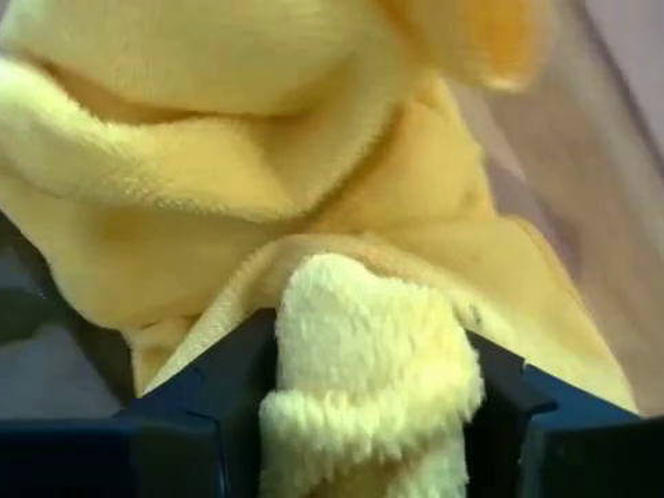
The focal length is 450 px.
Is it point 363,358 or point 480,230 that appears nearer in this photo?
point 363,358

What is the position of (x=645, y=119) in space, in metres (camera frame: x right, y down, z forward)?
(0.113, -0.047, 0.169)

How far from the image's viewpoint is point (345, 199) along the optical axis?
0.12 m

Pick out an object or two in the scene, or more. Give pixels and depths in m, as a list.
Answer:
- yellow towel [360, 367]: 0.073 m

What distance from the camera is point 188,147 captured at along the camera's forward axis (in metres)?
0.10

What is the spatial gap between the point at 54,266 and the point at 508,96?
6.49 inches

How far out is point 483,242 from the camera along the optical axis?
0.12 metres

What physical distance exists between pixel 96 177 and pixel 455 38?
0.258ft

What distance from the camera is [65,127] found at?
0.291ft

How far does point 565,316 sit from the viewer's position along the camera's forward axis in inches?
5.01

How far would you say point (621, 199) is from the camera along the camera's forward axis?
17.5 centimetres

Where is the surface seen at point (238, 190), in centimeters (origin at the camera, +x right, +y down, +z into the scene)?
(-2.2, -1.4, 10.4)

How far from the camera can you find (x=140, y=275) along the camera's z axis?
0.13 metres

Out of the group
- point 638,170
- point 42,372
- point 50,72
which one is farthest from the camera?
point 42,372

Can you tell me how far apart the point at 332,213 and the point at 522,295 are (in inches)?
2.11

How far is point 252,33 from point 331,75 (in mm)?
19

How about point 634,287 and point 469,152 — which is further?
point 634,287

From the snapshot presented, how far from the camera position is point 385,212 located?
11.8 centimetres
